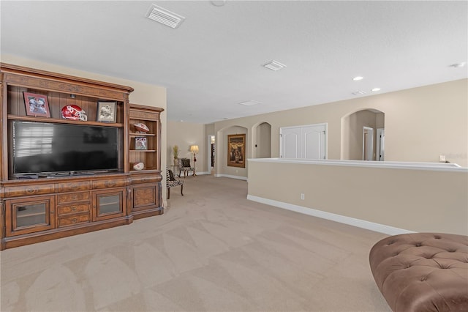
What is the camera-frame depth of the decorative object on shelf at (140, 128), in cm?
435.7
